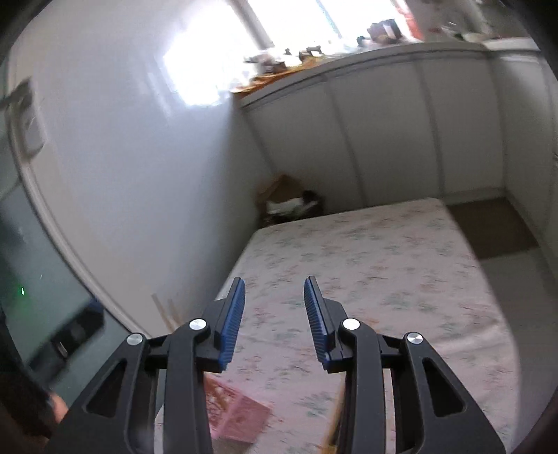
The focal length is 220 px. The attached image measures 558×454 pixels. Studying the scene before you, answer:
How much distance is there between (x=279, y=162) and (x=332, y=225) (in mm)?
562

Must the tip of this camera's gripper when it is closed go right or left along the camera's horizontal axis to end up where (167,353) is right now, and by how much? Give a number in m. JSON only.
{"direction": "left", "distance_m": 0.038}

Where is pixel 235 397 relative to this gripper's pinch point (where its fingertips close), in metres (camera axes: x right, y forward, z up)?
(-0.048, 0.067, -0.160)

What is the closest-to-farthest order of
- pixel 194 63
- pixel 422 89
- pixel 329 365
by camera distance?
pixel 329 365 < pixel 422 89 < pixel 194 63

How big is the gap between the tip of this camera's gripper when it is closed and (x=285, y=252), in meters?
0.434

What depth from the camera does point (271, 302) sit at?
1.442 ft

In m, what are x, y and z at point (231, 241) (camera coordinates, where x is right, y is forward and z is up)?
(-0.154, 0.751, -0.037)

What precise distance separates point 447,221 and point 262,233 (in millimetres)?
540

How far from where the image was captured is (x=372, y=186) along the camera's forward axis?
901 mm

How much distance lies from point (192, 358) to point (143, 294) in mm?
372

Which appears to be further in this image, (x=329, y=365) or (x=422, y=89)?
(x=422, y=89)

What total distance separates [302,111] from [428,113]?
0.545m

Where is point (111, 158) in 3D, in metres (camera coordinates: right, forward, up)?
(-0.402, 0.391, 0.180)

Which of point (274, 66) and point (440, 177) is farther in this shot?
point (274, 66)

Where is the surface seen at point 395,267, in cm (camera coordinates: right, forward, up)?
(23.4, 36.9, -7.1)

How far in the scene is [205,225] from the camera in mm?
659

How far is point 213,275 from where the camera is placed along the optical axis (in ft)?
2.164

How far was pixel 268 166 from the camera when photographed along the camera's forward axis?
1032 mm

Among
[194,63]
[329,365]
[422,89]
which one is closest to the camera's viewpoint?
[329,365]

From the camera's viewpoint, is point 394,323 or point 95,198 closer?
point 394,323

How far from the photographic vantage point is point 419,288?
12.04 inches

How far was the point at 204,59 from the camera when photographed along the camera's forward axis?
0.683m

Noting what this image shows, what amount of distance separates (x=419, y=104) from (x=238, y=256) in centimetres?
93.8

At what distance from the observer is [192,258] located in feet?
1.960

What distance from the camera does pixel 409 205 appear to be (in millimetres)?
485

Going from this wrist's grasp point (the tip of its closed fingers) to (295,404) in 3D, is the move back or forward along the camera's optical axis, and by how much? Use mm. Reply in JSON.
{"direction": "forward", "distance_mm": 111}

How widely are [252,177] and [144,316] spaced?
28.32 inches
